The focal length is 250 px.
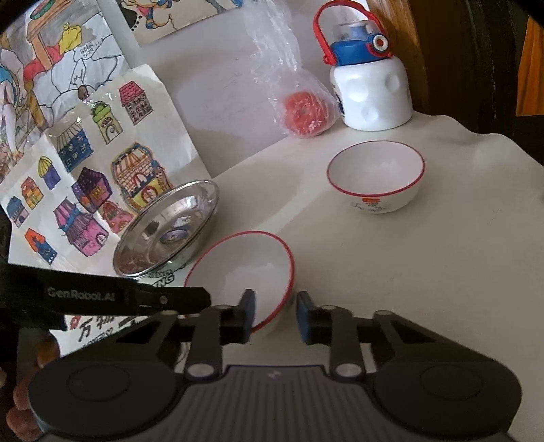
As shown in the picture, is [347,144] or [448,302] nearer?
[448,302]

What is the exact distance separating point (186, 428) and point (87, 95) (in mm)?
408

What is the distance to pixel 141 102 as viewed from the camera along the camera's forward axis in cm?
29.1

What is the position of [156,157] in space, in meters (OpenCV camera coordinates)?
(-0.183, -0.120, 0.344)

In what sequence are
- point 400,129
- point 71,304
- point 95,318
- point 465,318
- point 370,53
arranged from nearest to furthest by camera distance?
point 71,304 < point 465,318 < point 370,53 < point 95,318 < point 400,129

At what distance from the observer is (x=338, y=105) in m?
0.319

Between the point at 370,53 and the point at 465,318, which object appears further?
the point at 370,53

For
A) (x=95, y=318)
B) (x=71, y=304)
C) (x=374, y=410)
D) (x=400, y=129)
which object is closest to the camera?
(x=374, y=410)

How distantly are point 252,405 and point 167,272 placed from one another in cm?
24.6

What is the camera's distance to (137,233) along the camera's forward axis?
31.9 centimetres

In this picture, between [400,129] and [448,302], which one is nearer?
[448,302]

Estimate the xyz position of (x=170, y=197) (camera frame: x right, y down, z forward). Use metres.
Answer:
(-0.154, -0.057, 0.344)

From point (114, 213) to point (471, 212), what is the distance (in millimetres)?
472

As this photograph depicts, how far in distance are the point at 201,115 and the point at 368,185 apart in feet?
0.878

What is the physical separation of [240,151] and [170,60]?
0.192 m

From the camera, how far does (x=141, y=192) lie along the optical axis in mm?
356

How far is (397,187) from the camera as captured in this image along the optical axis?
0.220 metres

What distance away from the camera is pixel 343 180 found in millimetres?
231

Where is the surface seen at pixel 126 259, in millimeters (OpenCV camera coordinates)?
(-189, 30, 280)

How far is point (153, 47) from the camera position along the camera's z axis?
0.826 ft

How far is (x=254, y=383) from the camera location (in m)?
0.051

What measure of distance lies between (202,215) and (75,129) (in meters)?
0.252

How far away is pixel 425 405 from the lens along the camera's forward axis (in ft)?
0.124
